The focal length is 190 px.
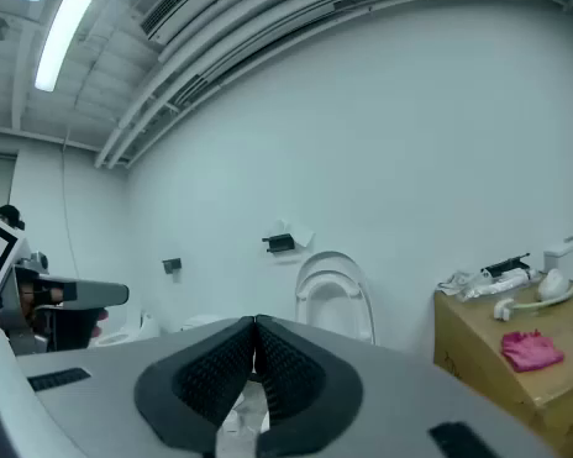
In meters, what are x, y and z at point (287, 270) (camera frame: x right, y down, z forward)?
(0.007, 0.268, 1.181)

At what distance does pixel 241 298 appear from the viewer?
4.293 ft

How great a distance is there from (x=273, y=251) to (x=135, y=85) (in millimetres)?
2159

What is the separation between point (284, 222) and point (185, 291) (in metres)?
1.186

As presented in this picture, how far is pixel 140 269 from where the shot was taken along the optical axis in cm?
190.9

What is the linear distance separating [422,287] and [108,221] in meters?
3.177

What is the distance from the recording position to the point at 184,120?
1.639 metres

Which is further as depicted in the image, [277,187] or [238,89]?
[238,89]

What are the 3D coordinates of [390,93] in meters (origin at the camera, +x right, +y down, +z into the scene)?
(0.674, -0.820, 0.941)

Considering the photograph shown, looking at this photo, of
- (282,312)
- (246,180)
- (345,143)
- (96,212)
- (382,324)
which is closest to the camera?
(382,324)

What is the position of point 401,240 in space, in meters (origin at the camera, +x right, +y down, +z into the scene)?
(0.618, 0.063, 0.942)

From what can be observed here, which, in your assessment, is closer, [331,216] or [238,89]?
[331,216]

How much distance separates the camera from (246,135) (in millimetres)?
1325

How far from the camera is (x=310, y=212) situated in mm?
1134

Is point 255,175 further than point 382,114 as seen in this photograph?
Yes

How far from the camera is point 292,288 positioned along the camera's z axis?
3.821ft

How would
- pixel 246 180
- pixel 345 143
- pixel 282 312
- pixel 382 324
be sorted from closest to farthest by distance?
pixel 382 324, pixel 345 143, pixel 282 312, pixel 246 180

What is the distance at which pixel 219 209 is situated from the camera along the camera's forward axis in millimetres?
1410

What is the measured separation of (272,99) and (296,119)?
0.301 meters

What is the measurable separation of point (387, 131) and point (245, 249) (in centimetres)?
119.1

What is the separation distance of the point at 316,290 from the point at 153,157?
232.7 centimetres

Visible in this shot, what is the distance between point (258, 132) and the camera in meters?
1.281

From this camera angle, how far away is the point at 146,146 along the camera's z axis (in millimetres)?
1796
